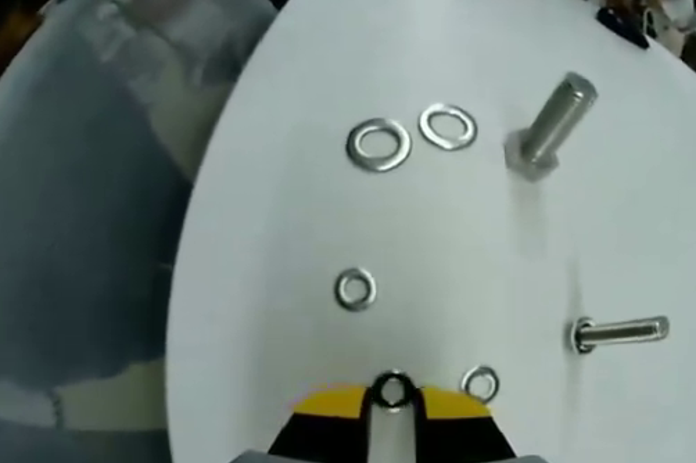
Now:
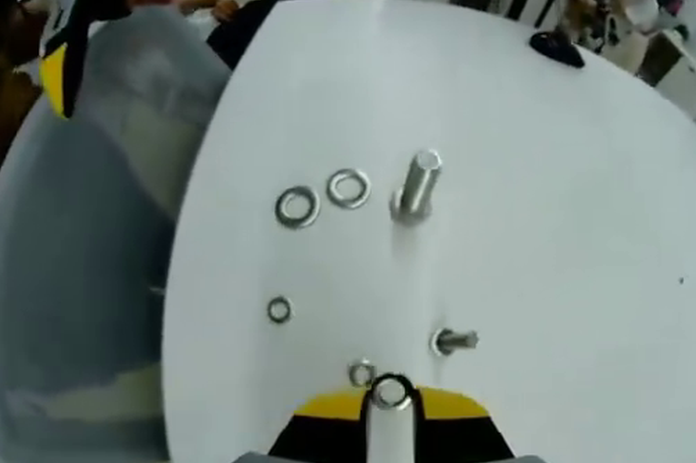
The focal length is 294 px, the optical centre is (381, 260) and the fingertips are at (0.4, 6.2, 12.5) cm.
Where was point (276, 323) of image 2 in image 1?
[345, 307]
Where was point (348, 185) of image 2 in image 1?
[448, 122]
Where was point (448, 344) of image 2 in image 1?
[588, 338]
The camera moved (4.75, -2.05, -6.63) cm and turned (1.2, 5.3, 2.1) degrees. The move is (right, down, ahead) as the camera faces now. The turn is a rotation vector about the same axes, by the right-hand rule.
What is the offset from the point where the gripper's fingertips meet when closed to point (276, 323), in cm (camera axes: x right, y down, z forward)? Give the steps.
Match in image 1: (345, 307)
Lens distortion: too large to triangulate
Depth ≈ 19.7 cm
Right of the camera ≈ -7.5 cm
Down from the camera ≈ 4.5 cm
From the fingertips = (right, down, depth) - fingertips = (-7.5, 4.5, 19.7) - (0.4, 6.2, 12.5) = (-7.9, -1.7, 7.2) cm
Would closing now pinch that exact spot? no
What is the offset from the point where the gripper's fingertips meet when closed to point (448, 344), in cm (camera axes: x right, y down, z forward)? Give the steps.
Match in image 1: (588, 338)
Lens distortion: too large to triangulate
Depth ≈ 17.9 cm
Right of the camera ≈ 4.3 cm
Down from the camera ≈ 5.4 cm
From the fingertips = (right, down, depth) - fingertips = (4.3, 5.4, 17.9) - (0.4, 6.2, 12.5) = (3.9, -0.8, 5.4) cm
Would closing now pinch that exact spot? no
